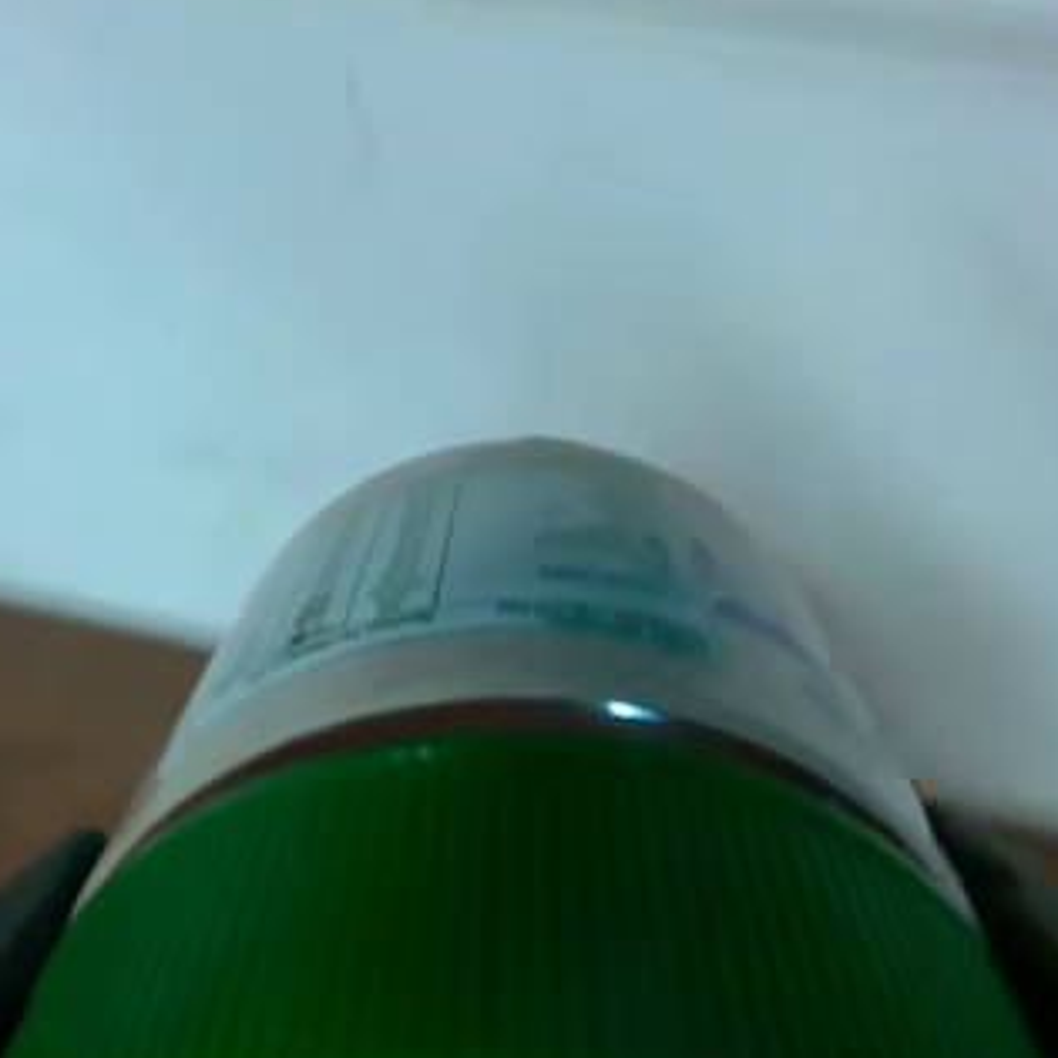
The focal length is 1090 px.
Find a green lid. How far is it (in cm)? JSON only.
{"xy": [475, 928], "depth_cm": 5.6}
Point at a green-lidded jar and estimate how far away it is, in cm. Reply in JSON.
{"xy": [525, 881], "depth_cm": 5.9}
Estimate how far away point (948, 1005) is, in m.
0.065
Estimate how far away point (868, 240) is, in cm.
32.1
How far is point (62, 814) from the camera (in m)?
0.507
